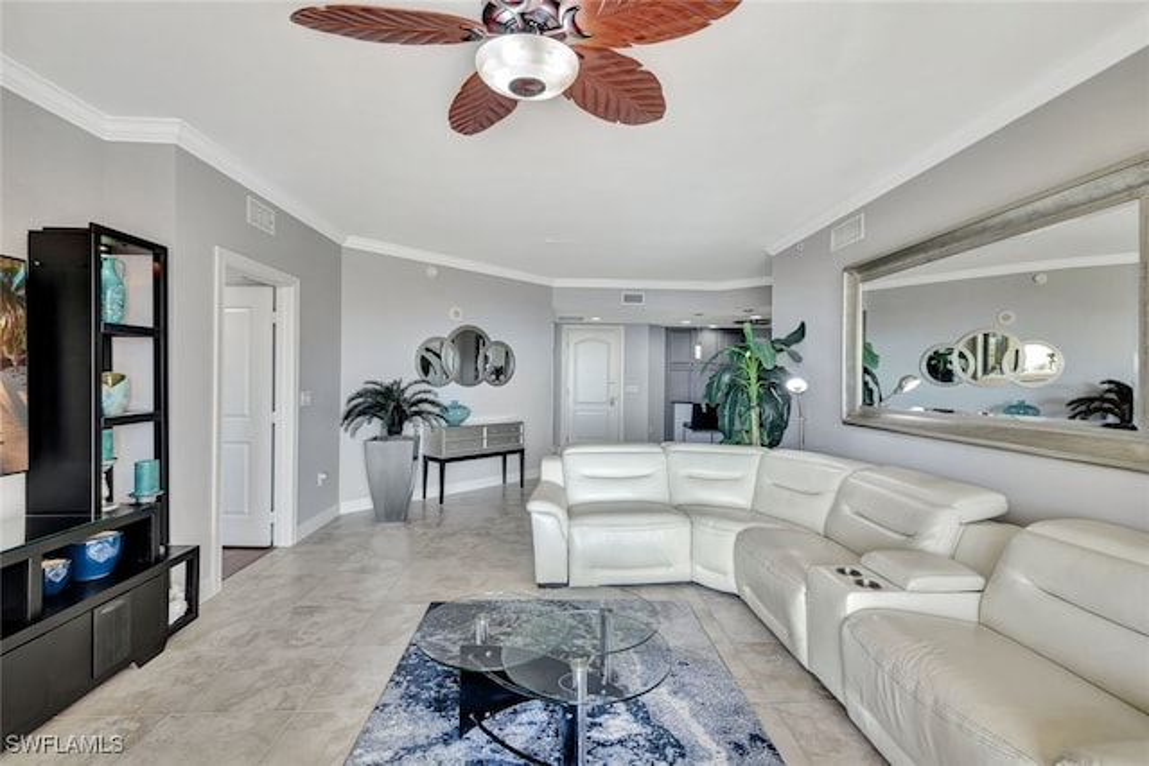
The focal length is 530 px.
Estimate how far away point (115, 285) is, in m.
2.445
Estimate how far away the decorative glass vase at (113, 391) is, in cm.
247.8
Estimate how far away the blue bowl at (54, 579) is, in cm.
209.9
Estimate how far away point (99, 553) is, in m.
2.254
